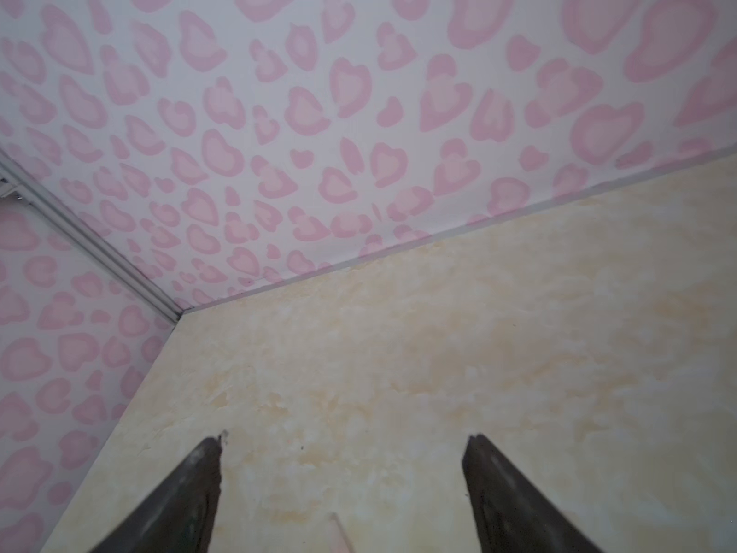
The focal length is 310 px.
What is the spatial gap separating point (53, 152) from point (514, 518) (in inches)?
30.52

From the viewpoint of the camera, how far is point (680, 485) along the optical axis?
230 mm

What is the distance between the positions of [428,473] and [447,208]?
35.0 centimetres

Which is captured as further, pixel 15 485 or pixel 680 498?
pixel 15 485

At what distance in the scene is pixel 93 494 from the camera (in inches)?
17.70

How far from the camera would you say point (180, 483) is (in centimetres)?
7.0

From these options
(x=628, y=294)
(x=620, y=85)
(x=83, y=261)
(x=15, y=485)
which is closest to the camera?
(x=628, y=294)

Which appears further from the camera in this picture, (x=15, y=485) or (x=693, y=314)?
(x=15, y=485)

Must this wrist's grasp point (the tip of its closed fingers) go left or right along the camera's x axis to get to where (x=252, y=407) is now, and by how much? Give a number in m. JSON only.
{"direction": "left", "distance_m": 0.159}

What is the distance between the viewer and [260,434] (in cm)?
39.5

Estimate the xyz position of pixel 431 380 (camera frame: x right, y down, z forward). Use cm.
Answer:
(6.8, 10.8, 35.1)

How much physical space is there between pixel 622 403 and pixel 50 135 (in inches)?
33.02

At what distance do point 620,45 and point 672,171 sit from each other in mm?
156

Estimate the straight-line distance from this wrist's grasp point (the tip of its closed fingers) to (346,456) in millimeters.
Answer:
272

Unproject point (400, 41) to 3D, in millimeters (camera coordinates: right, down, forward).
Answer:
(35, -258, 368)

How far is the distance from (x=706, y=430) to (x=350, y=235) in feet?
1.480

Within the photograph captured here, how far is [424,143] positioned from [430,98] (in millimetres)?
54

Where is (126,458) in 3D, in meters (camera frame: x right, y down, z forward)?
(-0.398, 0.280, 0.471)

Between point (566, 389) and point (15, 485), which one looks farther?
point (15, 485)

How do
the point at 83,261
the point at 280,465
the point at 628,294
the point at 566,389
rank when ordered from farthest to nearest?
1. the point at 83,261
2. the point at 280,465
3. the point at 628,294
4. the point at 566,389

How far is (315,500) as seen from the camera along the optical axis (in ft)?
1.034

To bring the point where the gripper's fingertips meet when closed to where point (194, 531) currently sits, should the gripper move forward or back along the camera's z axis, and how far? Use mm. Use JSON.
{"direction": "back", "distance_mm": 20}

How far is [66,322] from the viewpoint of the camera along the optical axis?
0.567 metres

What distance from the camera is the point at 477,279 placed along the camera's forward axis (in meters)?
0.415

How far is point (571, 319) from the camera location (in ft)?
1.095

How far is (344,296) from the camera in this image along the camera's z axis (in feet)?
1.658

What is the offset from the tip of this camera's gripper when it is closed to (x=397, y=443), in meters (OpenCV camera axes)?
(0.038, 0.109, 0.227)
